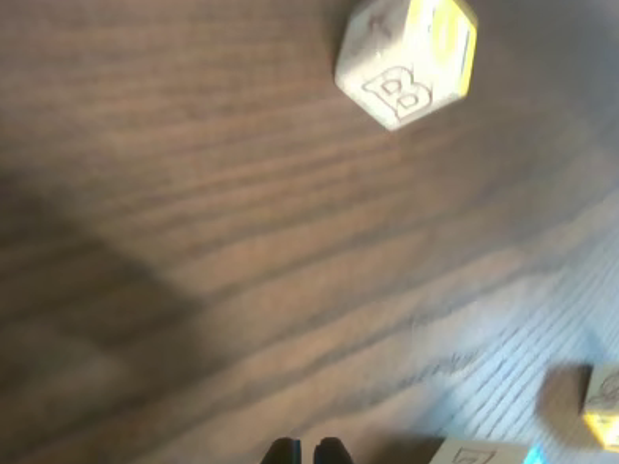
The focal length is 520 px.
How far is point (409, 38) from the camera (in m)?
0.143
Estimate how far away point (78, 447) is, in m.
0.102
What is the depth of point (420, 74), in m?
0.151
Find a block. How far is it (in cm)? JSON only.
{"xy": [406, 54], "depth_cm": 14.5}
